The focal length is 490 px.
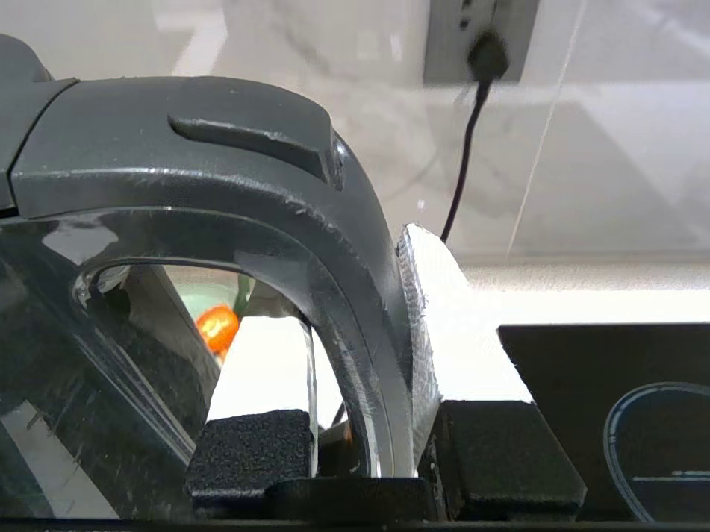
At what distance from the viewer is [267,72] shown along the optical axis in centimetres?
43.3

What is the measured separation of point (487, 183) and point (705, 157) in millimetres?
219

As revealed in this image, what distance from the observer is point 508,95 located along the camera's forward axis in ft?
1.531

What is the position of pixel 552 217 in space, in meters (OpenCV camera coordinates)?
(0.219, -0.054, 0.566)

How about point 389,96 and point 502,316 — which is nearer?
point 389,96

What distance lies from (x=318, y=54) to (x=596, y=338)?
0.440m

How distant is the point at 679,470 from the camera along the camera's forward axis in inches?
18.36

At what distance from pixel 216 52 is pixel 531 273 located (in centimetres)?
43.8

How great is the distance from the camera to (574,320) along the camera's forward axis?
0.607m

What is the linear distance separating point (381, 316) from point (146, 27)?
41.4 cm

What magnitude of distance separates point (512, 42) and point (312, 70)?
0.174 m

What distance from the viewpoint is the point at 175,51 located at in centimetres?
41.3

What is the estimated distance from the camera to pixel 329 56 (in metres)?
0.429

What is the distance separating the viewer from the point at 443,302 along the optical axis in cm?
9.6

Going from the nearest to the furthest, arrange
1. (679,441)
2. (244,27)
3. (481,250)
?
(244,27)
(679,441)
(481,250)

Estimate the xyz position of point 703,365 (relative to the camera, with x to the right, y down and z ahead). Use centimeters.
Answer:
(37.9, 10.9, 56.1)

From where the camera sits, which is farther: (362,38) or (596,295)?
(596,295)

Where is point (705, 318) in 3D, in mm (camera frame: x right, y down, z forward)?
(416, 63, 613)

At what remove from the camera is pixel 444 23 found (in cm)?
41.5

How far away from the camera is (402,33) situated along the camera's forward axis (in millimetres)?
423

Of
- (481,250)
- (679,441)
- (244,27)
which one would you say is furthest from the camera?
(481,250)

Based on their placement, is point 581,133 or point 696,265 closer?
point 581,133

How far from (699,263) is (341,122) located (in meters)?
0.470
